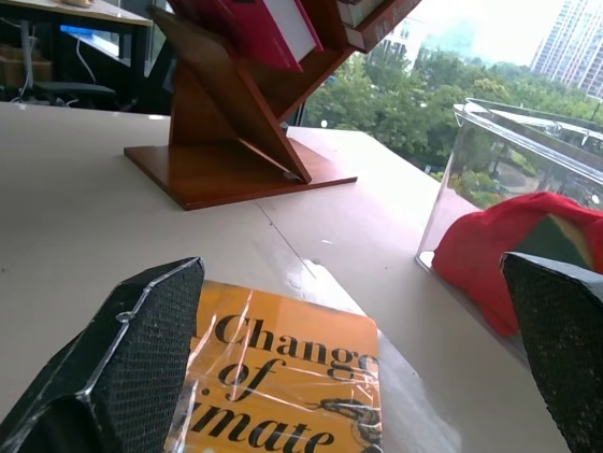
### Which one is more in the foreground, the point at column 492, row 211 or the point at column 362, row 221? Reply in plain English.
The point at column 492, row 211.

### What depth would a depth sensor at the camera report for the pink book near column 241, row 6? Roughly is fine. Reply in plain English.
Looks like 369mm.

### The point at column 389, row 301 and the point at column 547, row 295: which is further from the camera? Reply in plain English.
The point at column 389, row 301, it's more distant.

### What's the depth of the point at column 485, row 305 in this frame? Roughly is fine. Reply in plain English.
381mm, roughly.

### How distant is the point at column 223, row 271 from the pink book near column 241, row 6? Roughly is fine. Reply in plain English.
Straight line: 232mm.

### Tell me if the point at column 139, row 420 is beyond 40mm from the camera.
Yes.

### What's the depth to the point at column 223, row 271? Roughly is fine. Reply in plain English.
Approximately 358mm.

